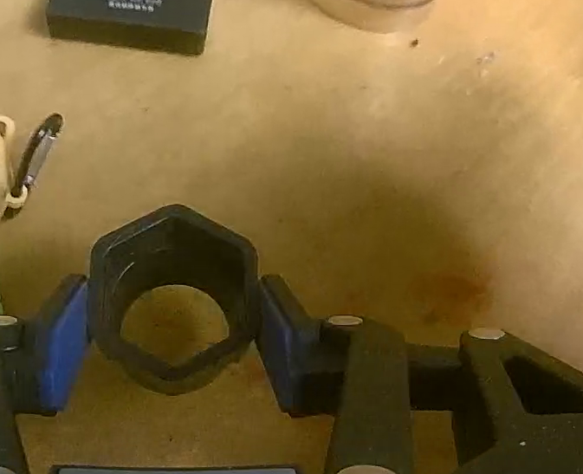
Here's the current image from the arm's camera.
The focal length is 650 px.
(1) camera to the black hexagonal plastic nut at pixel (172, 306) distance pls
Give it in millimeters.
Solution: 216 millimeters
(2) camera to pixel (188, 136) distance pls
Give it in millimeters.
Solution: 246 millimeters
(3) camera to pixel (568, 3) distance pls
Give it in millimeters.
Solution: 330 millimeters
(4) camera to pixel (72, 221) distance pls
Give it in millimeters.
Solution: 222 millimeters
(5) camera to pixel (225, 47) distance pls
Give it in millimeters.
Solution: 268 millimeters
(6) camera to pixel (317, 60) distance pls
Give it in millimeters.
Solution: 275 millimeters
